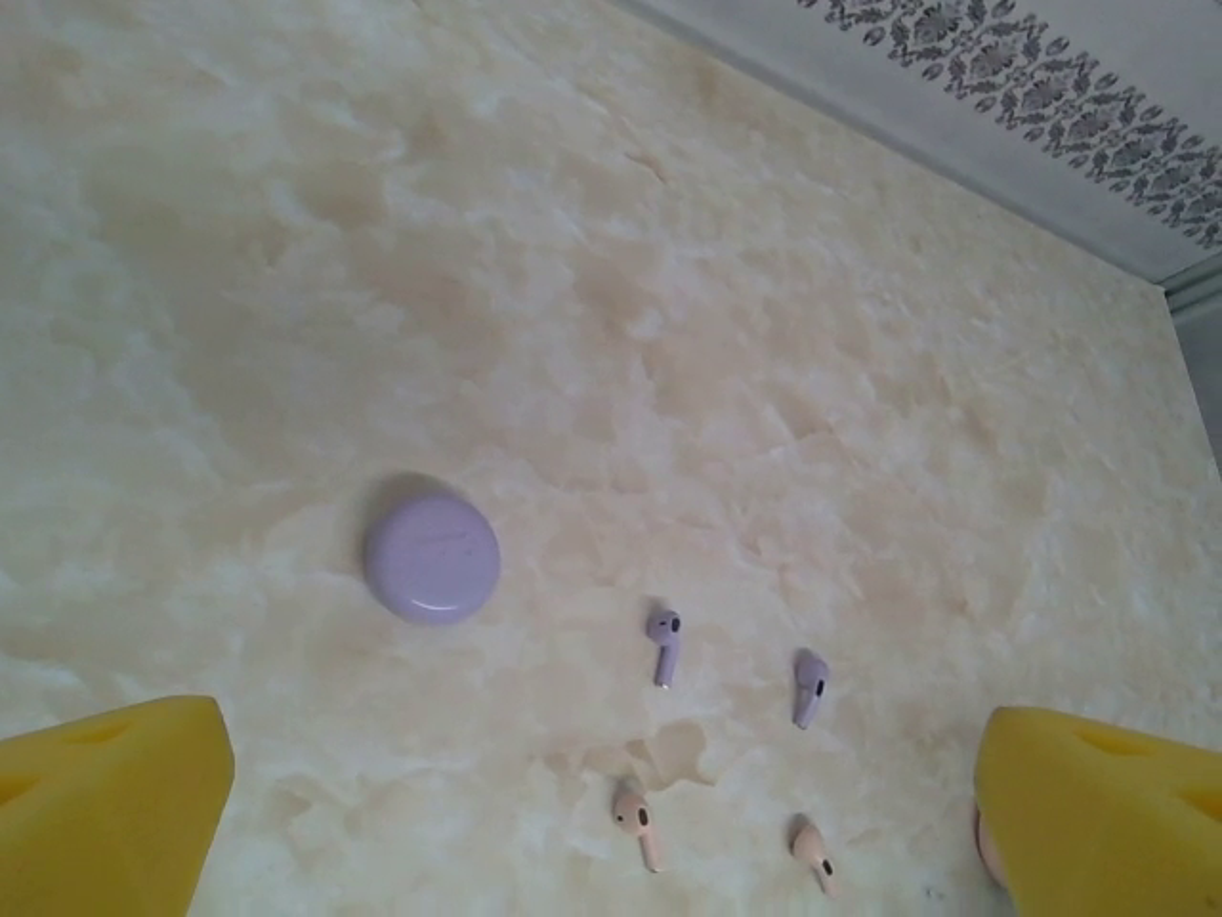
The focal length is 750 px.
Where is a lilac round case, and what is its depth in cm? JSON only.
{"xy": [430, 553], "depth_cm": 27.2}
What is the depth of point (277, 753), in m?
0.246
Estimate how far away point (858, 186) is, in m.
0.521
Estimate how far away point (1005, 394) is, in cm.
52.8
